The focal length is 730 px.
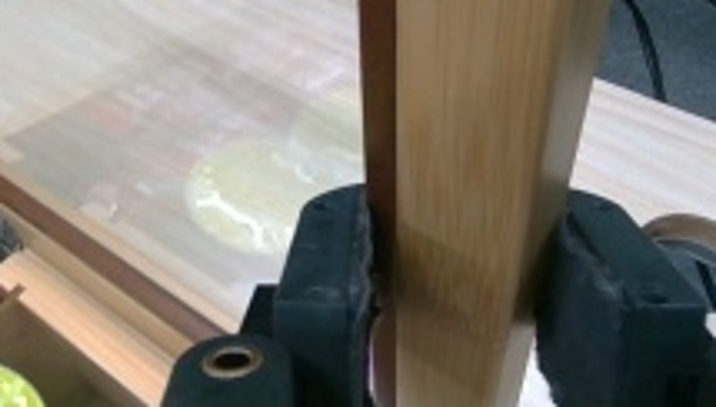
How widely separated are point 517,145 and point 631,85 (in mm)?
1346

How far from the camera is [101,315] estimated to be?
0.213 metres

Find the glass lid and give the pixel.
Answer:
(487, 48)

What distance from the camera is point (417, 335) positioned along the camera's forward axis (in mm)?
101

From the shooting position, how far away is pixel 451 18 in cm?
7.0

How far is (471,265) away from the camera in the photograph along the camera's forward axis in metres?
0.088

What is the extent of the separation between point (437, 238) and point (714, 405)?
1.40 inches

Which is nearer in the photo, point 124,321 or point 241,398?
point 241,398

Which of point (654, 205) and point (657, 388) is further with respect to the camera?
point (654, 205)

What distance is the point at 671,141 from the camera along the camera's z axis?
1.115ft

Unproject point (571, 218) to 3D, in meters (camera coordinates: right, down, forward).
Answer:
(0.027, 0.002, 0.091)

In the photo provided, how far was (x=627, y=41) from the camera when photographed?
4.550 ft

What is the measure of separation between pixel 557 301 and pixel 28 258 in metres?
0.189

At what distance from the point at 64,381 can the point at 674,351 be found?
0.686 feet

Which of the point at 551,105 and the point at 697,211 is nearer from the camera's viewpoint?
the point at 551,105

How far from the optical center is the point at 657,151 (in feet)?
1.103

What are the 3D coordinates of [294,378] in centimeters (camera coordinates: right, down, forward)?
(-0.6, 1.7, 7.1)

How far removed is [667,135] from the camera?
13.51 inches
